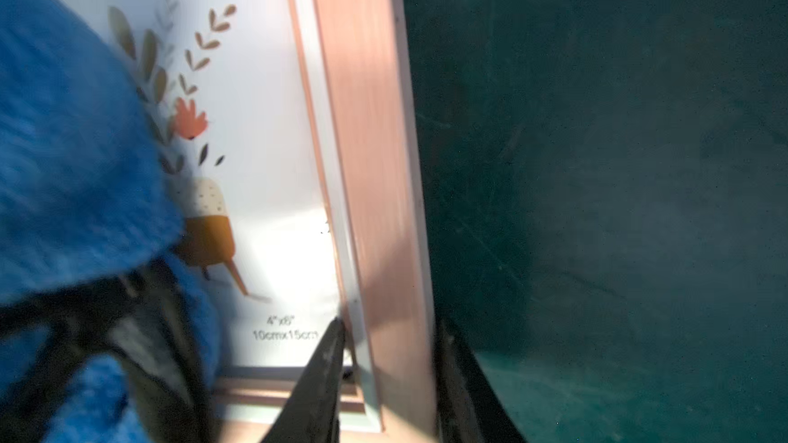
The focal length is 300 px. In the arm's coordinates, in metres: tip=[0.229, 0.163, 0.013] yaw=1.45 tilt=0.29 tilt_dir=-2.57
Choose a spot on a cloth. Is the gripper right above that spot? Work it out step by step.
Cloth: at (43, 123)
Spot straight below the gripper: (380, 354)
Gap right in the picture ≈ -0.060 m
Gap up in the picture ≈ 0.068 m
Picture right, in the arm's axes = (cos(yaw), sin(yaw)) = (cos(1.45), sin(1.45)) = (0.121, 0.993)
Picture up, in the arm's axes = (-sin(yaw), cos(yaw)) = (-0.993, 0.121)
Move = gap right × picture right + gap up × picture up = -0.060 × (0.121, 0.993) + 0.068 × (-0.993, 0.121) = (-0.075, -0.051) m
Goal = tip + move = (0.229, 0.163) + (-0.075, -0.051) = (0.154, 0.112) m
Distance to move = √((-0.075)² + (-0.051)²) = 0.091 m
Lined up (within 0.02 m)? 0.091 ≥ 0.02, so no
